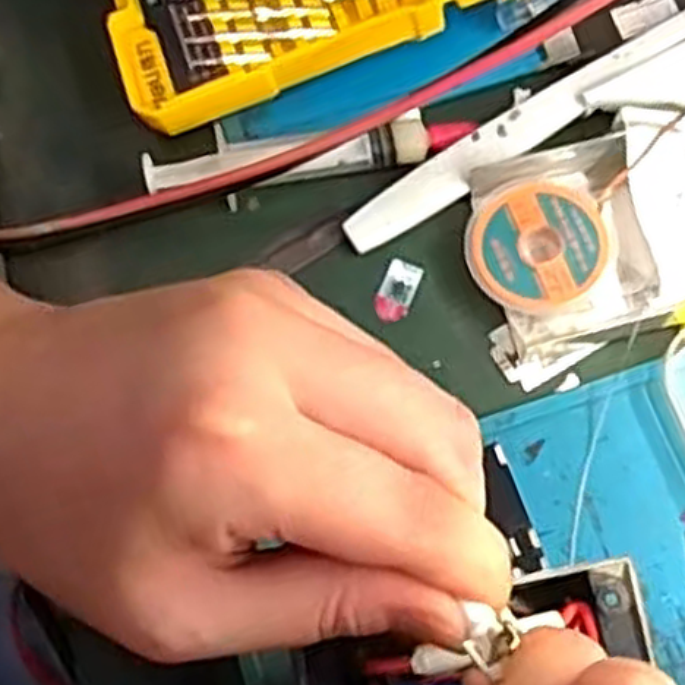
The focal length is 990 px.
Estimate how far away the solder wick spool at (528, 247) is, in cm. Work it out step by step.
Opposite edges: (464, 246), (610, 246)
Physical size ≈ 4.5 cm
Size in pixels = 610 − 464 = 146 px
Distance = focal length × physical size ÷ size in pixels = 990 × 4.5 ÷ 146 = 30.5 cm
